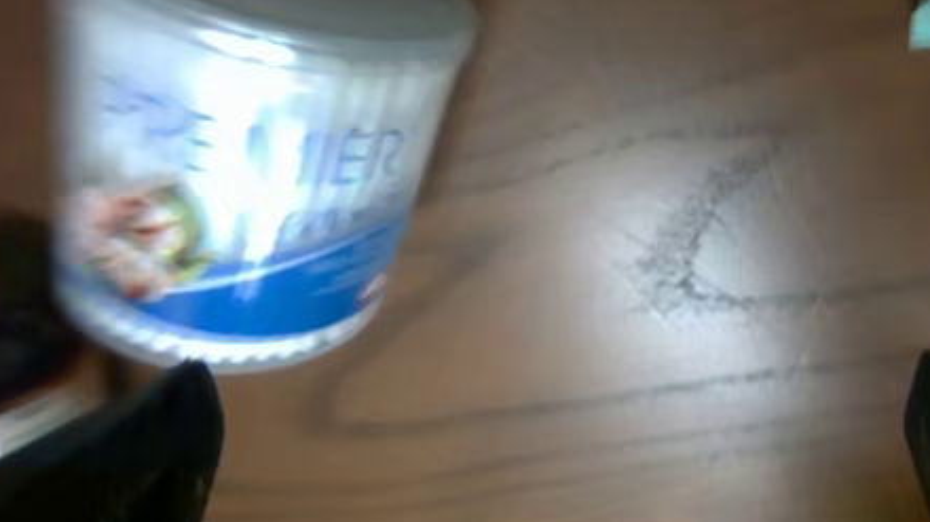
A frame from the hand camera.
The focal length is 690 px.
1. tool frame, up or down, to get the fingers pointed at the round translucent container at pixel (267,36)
Go up.
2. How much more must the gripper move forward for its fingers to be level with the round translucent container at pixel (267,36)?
That'd be 1.9 inches.
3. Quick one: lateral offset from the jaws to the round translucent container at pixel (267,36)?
It's 2.0 inches left.
